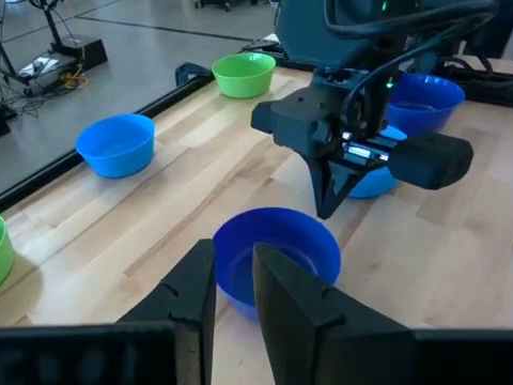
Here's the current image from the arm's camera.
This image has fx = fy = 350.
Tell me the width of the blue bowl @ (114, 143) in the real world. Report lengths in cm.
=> 11.7
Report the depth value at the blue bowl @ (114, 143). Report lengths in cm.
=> 57.2
